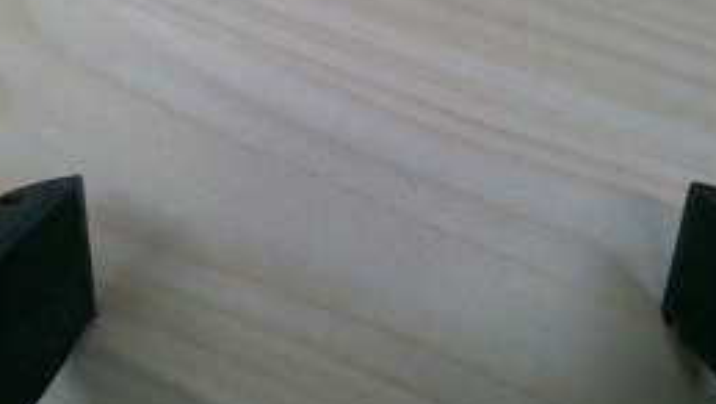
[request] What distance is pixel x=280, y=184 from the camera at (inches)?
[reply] 4.2 inches
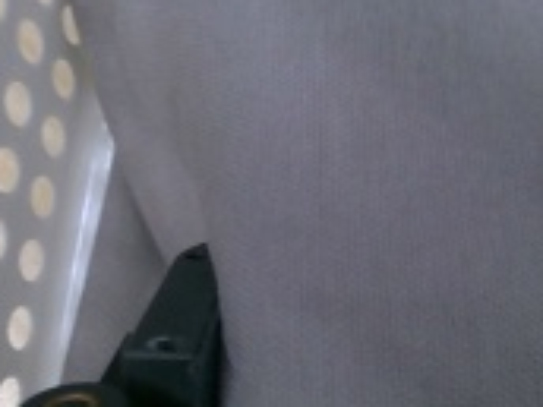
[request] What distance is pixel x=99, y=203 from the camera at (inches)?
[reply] 6.5 inches
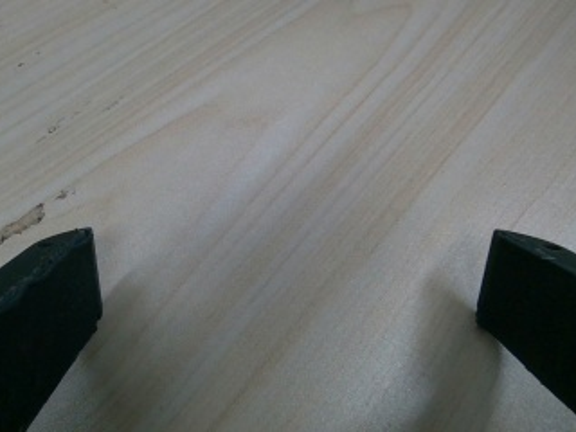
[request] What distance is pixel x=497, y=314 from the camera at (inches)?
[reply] 3.3 inches
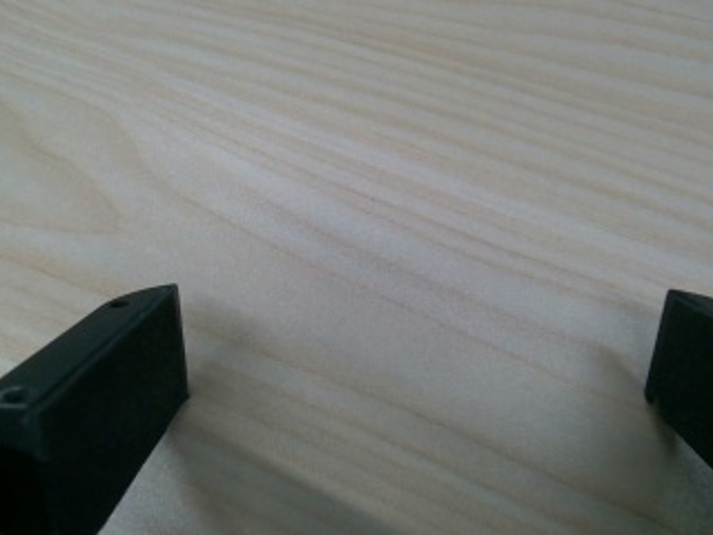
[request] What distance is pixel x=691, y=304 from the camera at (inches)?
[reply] 3.0 inches
